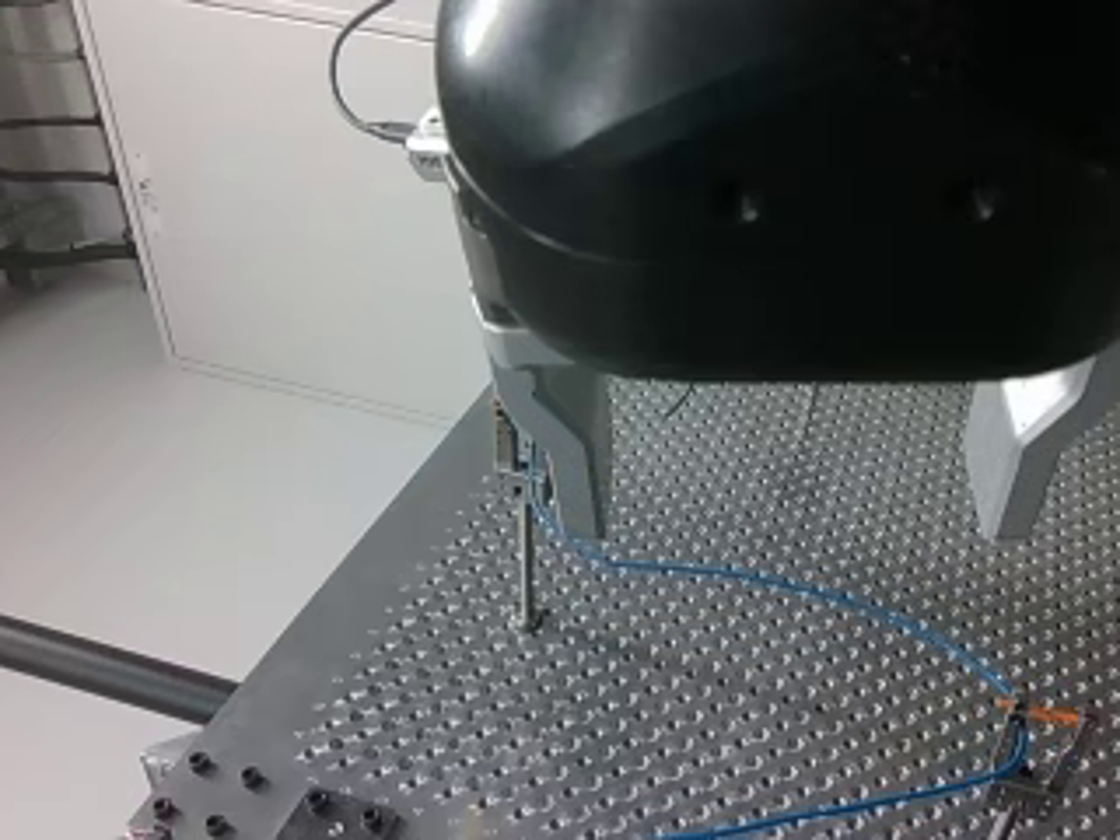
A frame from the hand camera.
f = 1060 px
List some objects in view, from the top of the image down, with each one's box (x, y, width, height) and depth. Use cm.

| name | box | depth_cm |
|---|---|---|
| white cabinet | [88, 0, 398, 420] | 176.8 |
| metal post | [518, 494, 24, 140] | 66.3 |
| small metal bracket | [140, 732, 60, 59] | 58.4 |

